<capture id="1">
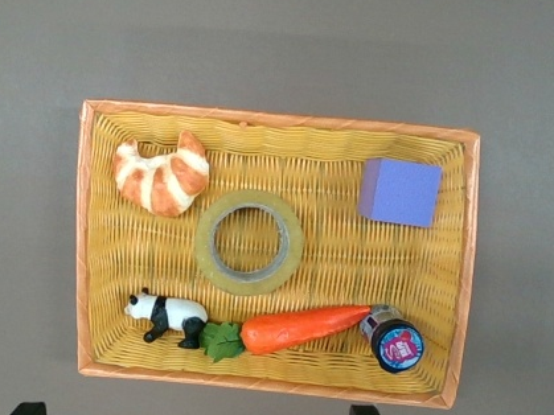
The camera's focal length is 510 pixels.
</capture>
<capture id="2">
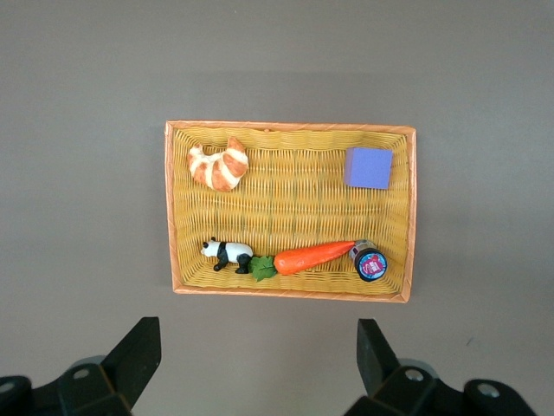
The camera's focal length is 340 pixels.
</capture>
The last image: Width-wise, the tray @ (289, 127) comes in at 28.0 cm.
